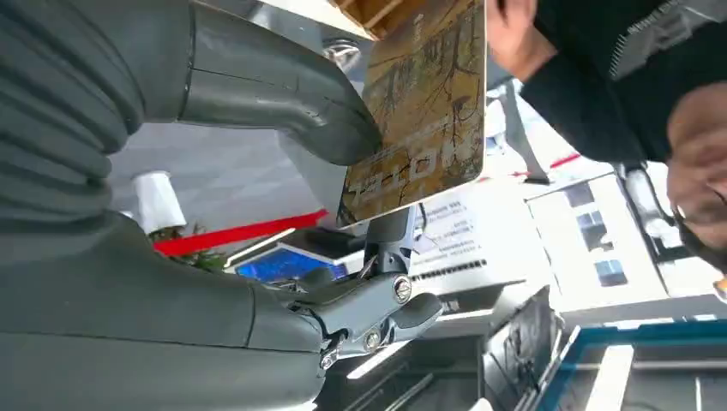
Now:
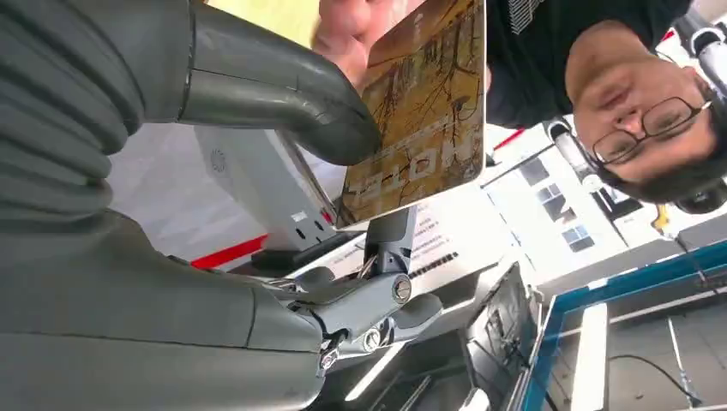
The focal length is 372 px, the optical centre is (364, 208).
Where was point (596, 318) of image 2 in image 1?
[619, 358]
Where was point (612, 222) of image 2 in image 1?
[656, 265]
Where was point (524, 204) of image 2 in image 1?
[562, 224]
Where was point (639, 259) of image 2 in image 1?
[678, 310]
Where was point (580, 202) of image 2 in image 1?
[625, 238]
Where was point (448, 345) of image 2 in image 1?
[457, 349]
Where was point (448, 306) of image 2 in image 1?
[462, 312]
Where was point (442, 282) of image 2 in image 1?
[465, 286]
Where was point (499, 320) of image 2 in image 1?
[518, 339]
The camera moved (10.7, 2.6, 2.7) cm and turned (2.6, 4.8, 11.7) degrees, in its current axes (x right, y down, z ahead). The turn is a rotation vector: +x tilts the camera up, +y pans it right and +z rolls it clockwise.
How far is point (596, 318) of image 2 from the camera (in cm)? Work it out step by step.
In image 1: (619, 358)
Lens distortion: small
With the camera's turn undone = (619, 358) rotated by (-2.6, -4.8, -11.7) degrees = (604, 319)
Shift in x = 604 - 596 = 8 px, too small to triangulate
Estimated depth ~ 338.6 cm
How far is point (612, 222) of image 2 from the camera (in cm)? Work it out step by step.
In image 1: (656, 265)
Lens distortion: small
With the camera's turn undone = (656, 265) rotated by (-2.6, -4.8, -11.7) degrees = (617, 224)
Shift in x = 617 - 612 = 5 px, too small to triangulate
Estimated depth ~ 526.3 cm
